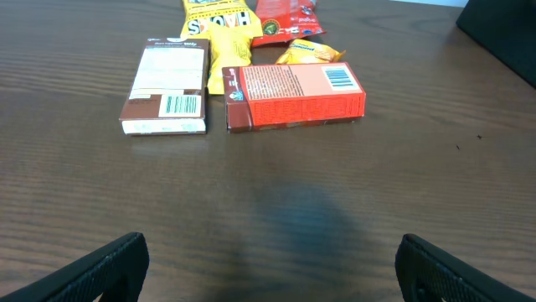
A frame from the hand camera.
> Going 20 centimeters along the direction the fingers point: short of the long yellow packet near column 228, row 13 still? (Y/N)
Y
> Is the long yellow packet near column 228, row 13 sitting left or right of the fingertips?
left
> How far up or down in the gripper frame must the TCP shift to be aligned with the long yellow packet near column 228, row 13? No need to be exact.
8 centimeters up
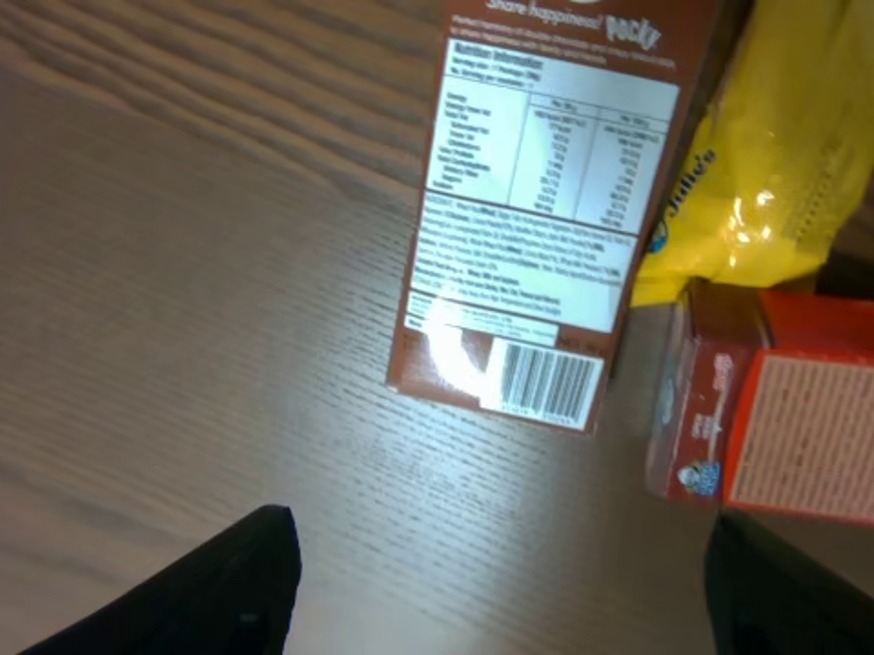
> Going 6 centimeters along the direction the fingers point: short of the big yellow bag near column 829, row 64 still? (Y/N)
Y
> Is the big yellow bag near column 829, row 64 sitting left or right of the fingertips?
right
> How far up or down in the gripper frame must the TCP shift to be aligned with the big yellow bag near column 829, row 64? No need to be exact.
7 centimeters up
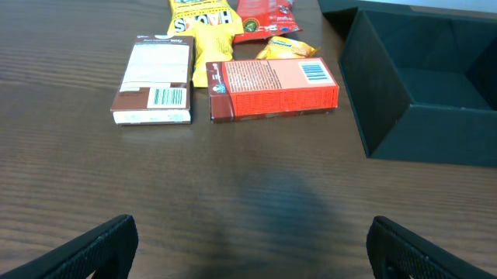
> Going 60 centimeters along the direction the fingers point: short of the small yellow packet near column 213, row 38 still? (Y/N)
N
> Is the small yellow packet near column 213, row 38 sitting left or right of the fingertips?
left
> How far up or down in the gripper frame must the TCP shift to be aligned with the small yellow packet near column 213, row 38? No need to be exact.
5 centimeters up
